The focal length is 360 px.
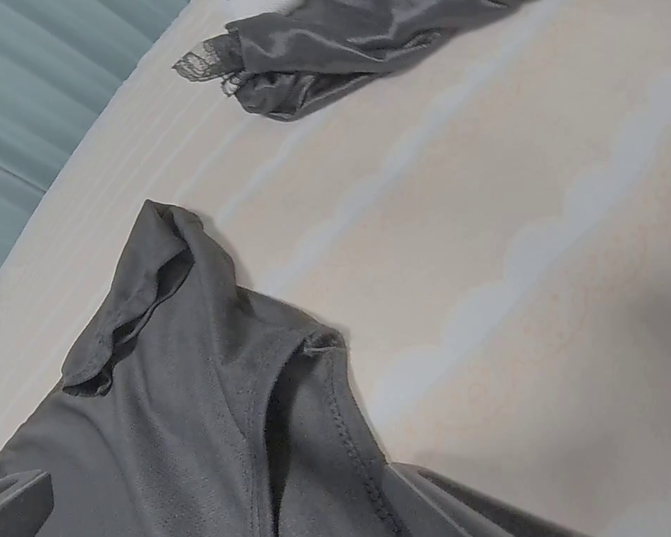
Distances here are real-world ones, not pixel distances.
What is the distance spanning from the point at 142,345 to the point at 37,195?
5.165ft

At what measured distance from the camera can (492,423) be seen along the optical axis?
101 millimetres

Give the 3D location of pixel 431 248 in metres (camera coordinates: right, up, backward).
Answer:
(0.035, 0.007, -0.137)

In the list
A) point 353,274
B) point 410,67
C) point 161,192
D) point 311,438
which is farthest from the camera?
point 161,192

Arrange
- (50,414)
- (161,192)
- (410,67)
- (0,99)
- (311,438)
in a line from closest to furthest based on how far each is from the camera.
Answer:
1. (311,438)
2. (410,67)
3. (50,414)
4. (161,192)
5. (0,99)

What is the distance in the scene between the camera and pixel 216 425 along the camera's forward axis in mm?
146

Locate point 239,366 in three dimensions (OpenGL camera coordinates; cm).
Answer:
(-3.5, -3.8, -13.4)

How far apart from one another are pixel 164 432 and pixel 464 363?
0.139 m

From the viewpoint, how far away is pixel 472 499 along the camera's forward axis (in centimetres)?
7.8

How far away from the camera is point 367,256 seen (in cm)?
15.1

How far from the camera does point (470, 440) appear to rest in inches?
3.98

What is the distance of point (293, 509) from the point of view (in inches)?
4.45

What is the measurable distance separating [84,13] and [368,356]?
1.508 metres

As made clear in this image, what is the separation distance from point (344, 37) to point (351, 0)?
25mm

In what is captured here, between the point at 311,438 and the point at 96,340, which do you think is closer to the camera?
the point at 311,438

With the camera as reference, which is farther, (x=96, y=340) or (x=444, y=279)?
(x=96, y=340)

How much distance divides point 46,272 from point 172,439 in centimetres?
48.5

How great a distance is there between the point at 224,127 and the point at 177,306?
16.7cm

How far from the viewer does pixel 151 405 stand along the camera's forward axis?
0.170 meters

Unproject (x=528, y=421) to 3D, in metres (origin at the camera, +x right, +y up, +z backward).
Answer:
(0.055, -0.040, -0.096)

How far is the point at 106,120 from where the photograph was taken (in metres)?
0.768

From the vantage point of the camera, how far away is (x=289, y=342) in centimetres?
13.1

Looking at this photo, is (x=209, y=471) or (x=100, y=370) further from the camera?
(x=100, y=370)
